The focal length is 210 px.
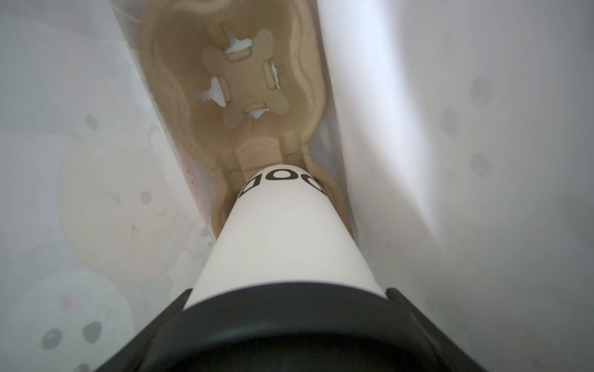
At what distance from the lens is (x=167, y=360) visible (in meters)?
0.05

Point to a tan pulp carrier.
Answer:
(231,81)

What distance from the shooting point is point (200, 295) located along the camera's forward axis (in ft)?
0.20

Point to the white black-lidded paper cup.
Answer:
[282,232]

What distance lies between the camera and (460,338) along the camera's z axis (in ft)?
0.46

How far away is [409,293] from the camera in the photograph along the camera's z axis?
0.534ft

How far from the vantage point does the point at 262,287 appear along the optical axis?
56mm

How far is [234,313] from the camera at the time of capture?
52 mm

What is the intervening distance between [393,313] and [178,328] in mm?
58

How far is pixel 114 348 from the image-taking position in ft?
0.54

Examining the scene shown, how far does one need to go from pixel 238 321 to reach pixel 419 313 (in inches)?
2.60

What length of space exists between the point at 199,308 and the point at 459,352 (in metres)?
0.07

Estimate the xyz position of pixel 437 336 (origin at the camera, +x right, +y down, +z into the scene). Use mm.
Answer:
(46, 46, 65)

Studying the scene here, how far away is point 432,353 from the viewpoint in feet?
0.20

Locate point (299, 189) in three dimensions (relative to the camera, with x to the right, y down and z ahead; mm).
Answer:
(5, 4, 105)
